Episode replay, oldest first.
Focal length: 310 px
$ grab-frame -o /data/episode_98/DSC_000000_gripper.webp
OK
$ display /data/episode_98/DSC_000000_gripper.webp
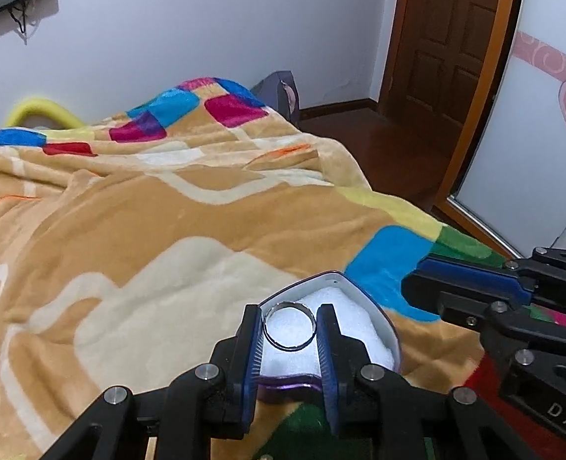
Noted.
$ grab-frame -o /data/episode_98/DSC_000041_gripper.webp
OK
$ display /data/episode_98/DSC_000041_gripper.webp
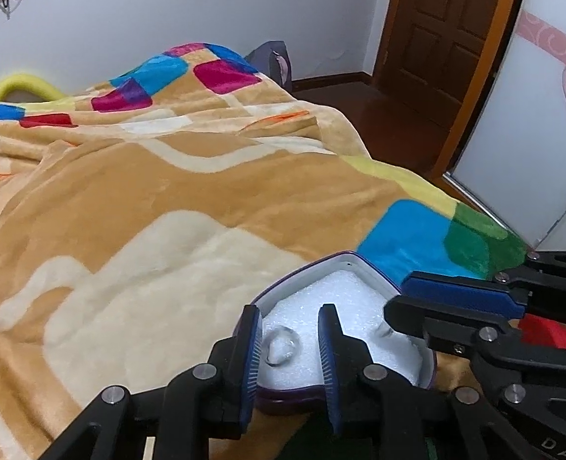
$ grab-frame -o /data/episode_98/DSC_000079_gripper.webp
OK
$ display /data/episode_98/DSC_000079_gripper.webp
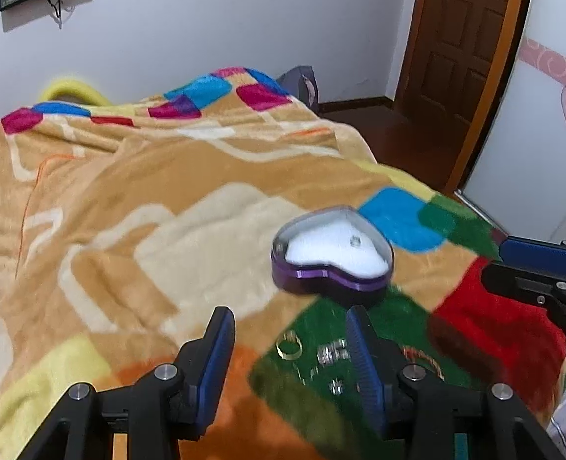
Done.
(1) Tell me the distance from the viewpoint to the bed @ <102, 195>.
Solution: 30.5 centimetres
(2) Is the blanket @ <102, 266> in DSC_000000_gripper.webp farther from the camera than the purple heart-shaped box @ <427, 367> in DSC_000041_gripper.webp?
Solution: Yes
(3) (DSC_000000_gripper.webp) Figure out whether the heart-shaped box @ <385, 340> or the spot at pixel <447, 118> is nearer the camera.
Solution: The heart-shaped box @ <385, 340>
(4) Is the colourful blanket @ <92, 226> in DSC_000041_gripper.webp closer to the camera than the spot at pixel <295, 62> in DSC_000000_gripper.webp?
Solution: Yes
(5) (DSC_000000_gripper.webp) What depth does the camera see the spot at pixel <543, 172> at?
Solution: 76.4 centimetres
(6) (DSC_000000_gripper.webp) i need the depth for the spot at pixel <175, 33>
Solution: 106.3 centimetres
